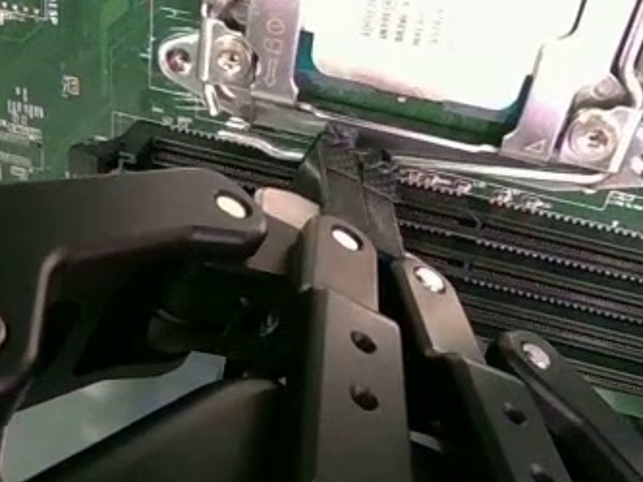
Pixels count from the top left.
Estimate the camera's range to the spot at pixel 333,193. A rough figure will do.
0.13 metres

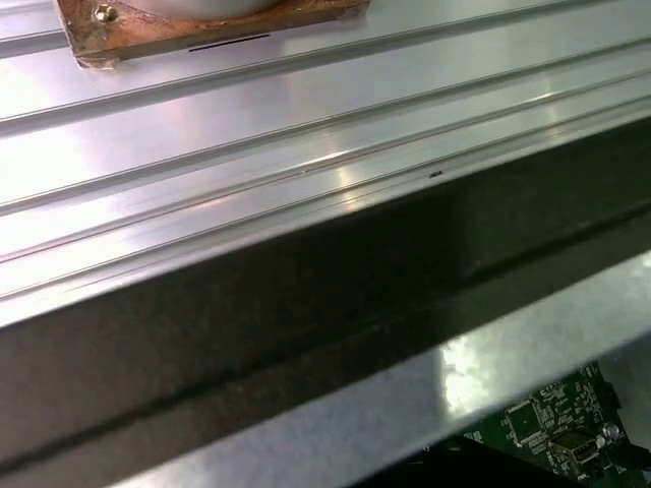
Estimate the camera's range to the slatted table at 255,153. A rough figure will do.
0.21 metres

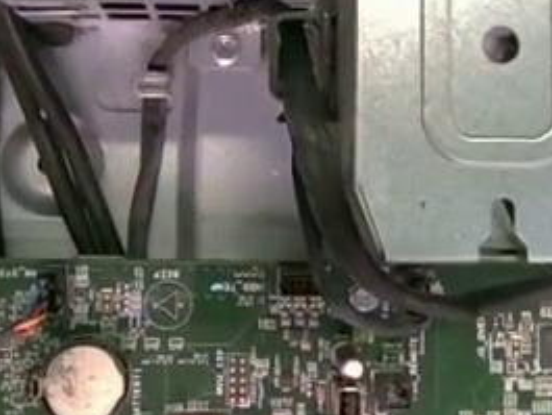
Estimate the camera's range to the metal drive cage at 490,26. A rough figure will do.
0.13 metres

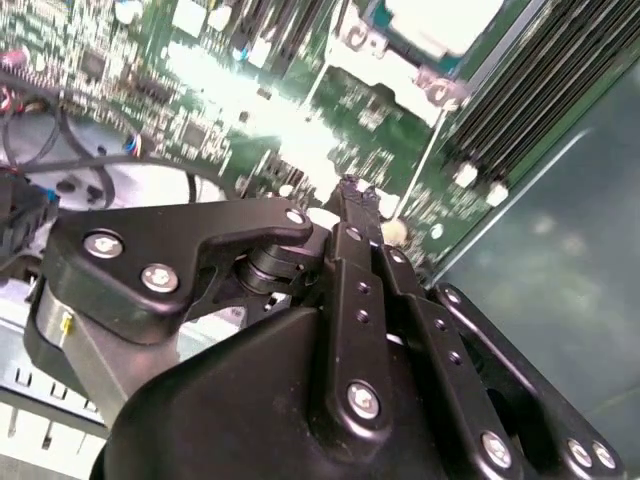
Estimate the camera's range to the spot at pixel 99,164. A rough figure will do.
0.21 metres

